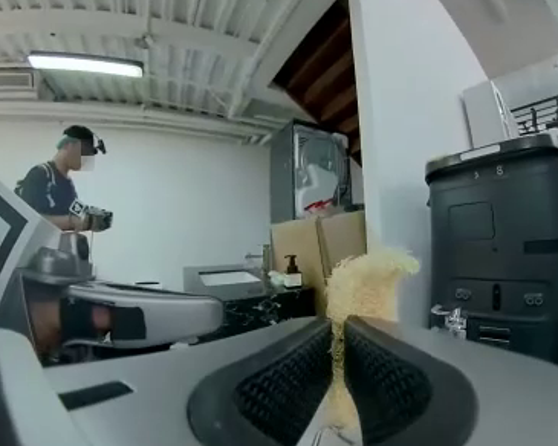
### Compute the depth of point [191, 179] in camera coordinates. Use centimeters.
roughly 360 centimetres

### please estimate depth for the sponge located at [364, 286]
Use centimeters.
roughly 11 centimetres

### Need the farther of point [321, 58] and point [491, 180] from the camera.
point [321, 58]

### Along the camera's optical axis, how much farther is point [149, 124] than point [334, 32]? Use centimeters.
roughly 158 centimetres

### Point [204, 188] — depth? Use centimeters.
roughly 366 centimetres

### how far is point [321, 58] from the sponge located at [364, 286] in real life
Use centimeters.
roughly 262 centimetres

### what depth is point [272, 281] at
Use centimeters.
roughly 114 centimetres

### Say how far point [334, 32] is from point [491, 180]. Use centimeters.
roughly 201 centimetres

